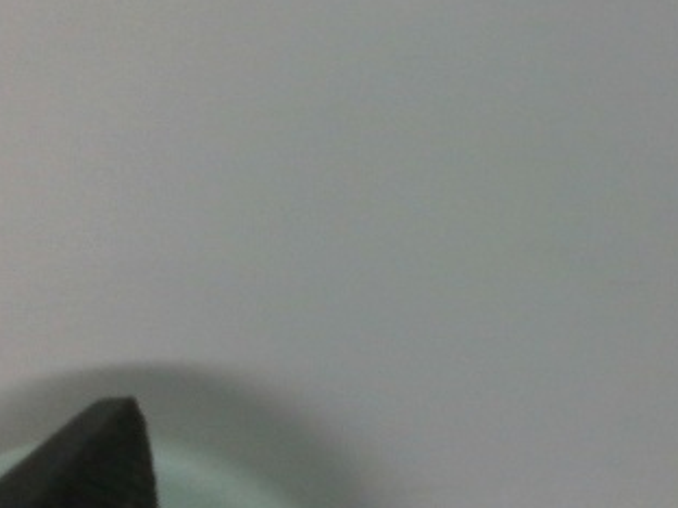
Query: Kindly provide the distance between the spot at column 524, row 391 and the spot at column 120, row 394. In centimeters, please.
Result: 14 centimeters
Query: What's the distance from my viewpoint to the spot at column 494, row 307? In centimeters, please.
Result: 33 centimeters
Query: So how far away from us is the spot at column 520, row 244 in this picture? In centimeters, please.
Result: 33 centimeters
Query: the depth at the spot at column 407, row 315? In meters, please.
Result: 0.33 meters
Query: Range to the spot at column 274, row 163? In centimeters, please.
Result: 34 centimeters
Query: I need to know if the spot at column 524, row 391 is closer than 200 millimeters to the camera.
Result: no
